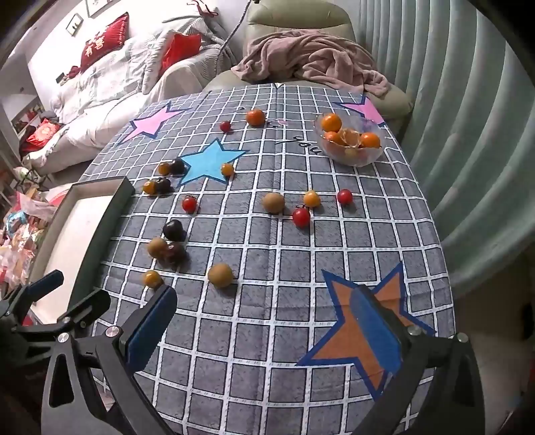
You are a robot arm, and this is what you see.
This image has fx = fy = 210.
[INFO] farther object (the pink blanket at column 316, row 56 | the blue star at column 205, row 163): The pink blanket.
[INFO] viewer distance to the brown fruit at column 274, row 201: 249 mm.
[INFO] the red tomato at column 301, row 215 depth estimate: 240 mm.
